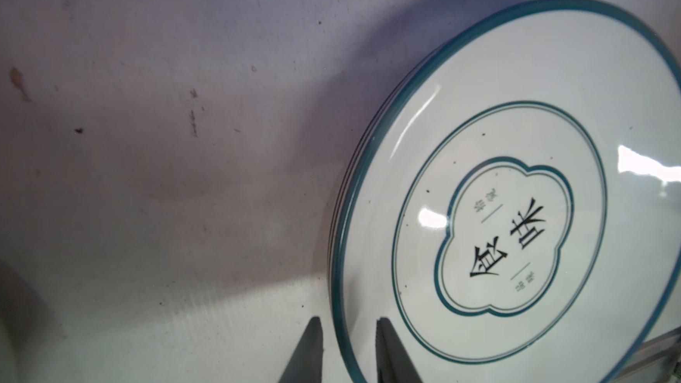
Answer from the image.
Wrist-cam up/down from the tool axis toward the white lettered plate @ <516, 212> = up
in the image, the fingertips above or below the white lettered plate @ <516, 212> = below
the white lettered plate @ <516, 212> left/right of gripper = right
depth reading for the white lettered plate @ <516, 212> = 0.131 m
